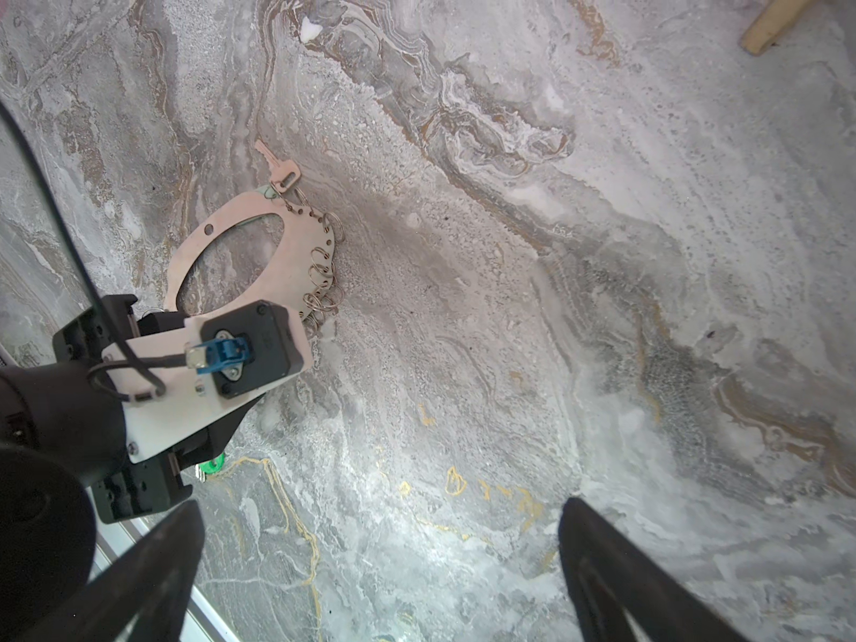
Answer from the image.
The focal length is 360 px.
Looking at the gripper, is the bare key at pixel column 283, row 170 off to its left or its right?
left

What's the remaining forward stroke to the bare key at pixel column 283, row 170? Roughly is fine.
around 0.25 m

